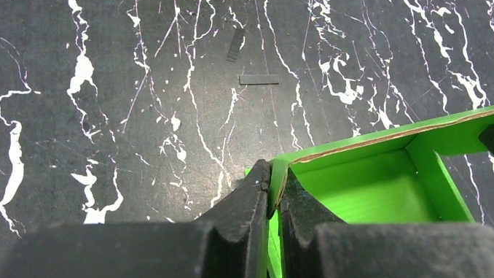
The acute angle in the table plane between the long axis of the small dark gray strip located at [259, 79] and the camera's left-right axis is 9°.
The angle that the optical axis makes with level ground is 72°.
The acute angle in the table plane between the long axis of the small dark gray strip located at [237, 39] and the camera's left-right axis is 75°.
